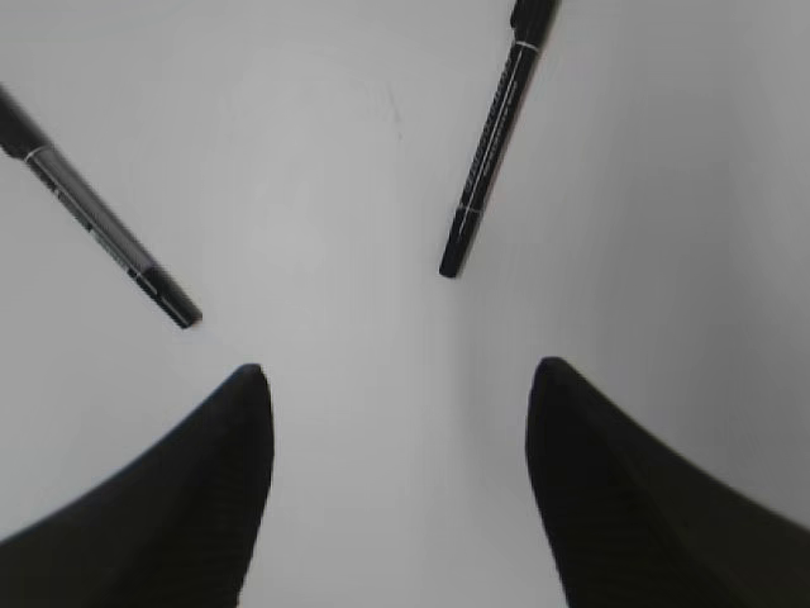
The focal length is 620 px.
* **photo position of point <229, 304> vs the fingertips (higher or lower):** Higher
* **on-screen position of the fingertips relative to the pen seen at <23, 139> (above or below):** Below
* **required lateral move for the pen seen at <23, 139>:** Left
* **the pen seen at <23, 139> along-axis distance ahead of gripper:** 15.0 centimeters
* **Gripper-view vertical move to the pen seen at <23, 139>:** Up
